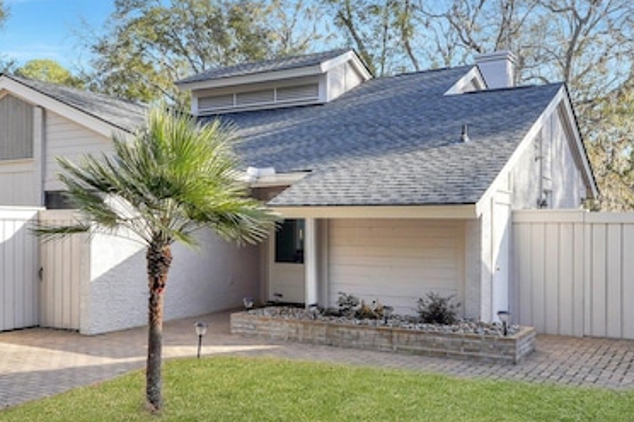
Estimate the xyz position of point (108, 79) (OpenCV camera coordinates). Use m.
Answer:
(-10.75, -6.81, 31.57)

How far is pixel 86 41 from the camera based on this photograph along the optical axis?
31.7 metres

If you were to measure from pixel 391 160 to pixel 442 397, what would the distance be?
19.6 feet

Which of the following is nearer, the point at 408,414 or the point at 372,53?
the point at 408,414

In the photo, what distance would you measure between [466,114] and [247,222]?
29.1 feet

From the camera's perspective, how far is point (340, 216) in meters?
10.6

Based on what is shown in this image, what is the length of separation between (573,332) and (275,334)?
5.10 m

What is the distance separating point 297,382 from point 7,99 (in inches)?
418

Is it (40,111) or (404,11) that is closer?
(40,111)

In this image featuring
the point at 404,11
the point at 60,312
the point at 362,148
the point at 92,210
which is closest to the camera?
the point at 92,210

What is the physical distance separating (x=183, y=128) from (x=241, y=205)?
2.86 feet

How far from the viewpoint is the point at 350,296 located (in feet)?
36.9

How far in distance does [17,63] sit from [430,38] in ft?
71.8

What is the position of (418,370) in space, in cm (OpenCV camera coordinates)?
(125, 201, 809)

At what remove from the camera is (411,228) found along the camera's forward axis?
1122 centimetres

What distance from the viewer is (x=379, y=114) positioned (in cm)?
1513

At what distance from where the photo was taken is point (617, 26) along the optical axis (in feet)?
91.4

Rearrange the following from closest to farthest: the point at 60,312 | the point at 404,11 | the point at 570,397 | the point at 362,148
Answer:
the point at 570,397 < the point at 60,312 < the point at 362,148 < the point at 404,11

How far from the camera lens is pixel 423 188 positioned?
10308mm

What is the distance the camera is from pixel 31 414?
5.65 meters

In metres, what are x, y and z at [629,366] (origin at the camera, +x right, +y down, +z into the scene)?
(3.98, 2.03, 8.69)

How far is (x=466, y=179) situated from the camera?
10245 mm

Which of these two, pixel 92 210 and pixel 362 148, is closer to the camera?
pixel 92 210
